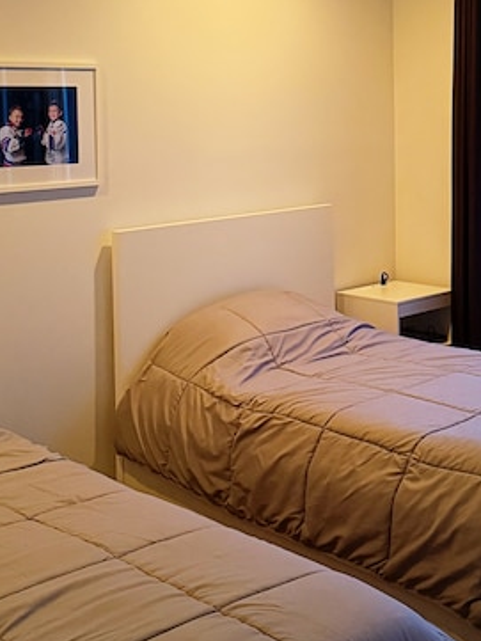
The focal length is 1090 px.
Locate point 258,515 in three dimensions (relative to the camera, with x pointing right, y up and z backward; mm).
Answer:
(58, -584, -3418)

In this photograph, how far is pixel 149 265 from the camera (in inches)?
155

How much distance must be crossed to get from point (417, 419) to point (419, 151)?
2001 millimetres

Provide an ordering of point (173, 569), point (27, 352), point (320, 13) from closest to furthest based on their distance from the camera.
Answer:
point (173, 569), point (27, 352), point (320, 13)

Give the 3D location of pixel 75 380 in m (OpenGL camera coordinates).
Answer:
(-0.57, -0.20, -3.90)

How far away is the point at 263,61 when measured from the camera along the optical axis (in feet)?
14.2

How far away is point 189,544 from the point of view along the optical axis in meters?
2.44

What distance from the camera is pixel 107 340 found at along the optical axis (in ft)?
13.0

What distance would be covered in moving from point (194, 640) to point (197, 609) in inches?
4.8

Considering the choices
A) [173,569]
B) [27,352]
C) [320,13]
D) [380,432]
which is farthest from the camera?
[320,13]

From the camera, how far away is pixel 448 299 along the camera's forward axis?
188 inches

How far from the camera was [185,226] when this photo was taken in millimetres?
4042

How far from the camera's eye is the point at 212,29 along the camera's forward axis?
413 centimetres

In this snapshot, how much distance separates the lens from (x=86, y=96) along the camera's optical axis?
12.4ft

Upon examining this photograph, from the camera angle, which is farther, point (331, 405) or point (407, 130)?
point (407, 130)

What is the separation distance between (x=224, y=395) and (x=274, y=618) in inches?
61.3

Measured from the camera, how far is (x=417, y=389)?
11.5 ft

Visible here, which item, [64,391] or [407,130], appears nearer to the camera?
[64,391]

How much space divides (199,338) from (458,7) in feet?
6.06

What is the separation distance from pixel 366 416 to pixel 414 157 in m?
1.97

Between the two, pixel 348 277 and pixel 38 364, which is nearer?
pixel 38 364

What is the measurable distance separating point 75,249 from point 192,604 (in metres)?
1.91

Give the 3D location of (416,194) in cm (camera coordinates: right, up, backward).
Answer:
(80, 57, -493)
